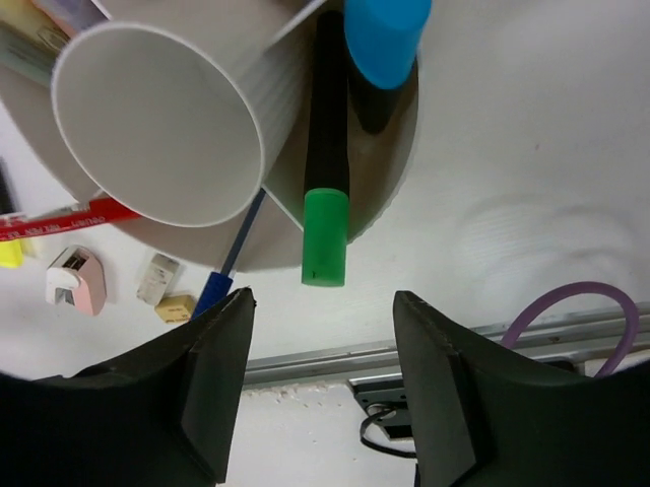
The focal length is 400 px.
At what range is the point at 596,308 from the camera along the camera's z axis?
28.7 cm

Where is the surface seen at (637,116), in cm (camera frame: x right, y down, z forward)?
(15.7, -6.3, 19.7)

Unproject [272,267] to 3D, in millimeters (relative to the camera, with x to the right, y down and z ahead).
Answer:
(-21, 11, 172)

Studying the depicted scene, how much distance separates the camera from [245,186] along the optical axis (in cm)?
12.8

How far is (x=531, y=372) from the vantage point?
0.069 metres

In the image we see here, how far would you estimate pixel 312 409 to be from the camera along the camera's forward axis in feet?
1.438

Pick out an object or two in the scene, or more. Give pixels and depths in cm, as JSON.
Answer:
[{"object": "white round plastic tub", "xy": [274, 245], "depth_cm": 18.1}, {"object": "green highlighter", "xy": [325, 193], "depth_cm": 13.3}]

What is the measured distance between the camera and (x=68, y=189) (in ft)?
0.528

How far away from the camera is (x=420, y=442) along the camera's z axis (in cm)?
10.9

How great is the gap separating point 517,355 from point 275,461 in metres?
0.558

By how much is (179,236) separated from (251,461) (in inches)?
19.76

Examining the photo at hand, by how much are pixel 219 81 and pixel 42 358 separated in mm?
449

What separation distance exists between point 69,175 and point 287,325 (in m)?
0.227

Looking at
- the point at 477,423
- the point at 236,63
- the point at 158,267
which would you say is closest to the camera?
the point at 477,423

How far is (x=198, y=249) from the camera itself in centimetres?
18.0

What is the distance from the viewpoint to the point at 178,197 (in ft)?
0.452

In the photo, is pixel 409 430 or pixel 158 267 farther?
pixel 409 430

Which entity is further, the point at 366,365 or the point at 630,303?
the point at 366,365
